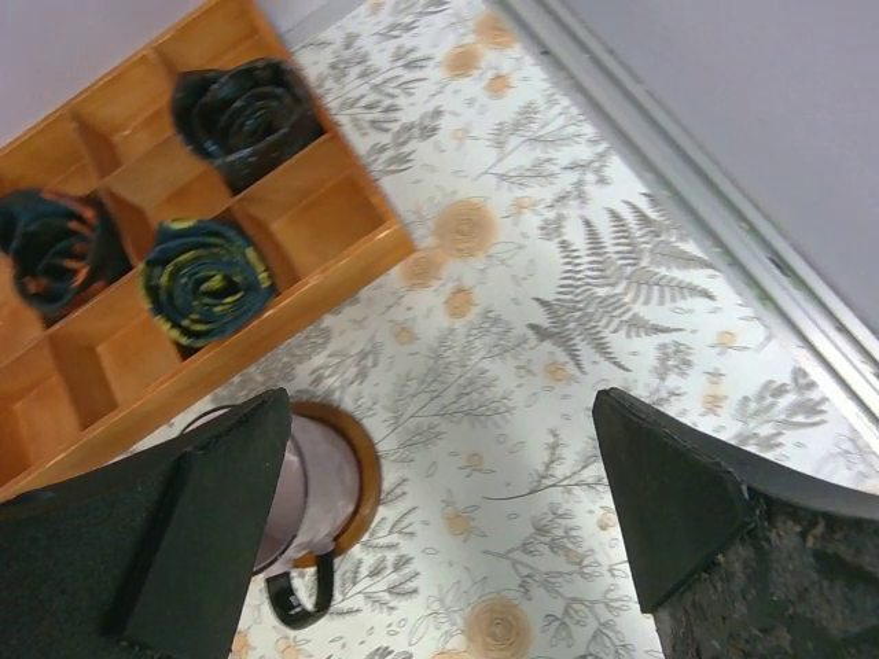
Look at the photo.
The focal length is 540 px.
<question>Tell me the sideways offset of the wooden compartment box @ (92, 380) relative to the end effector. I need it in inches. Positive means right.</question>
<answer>-10.3</answer>
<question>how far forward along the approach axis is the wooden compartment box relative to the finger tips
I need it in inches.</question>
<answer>5.8</answer>
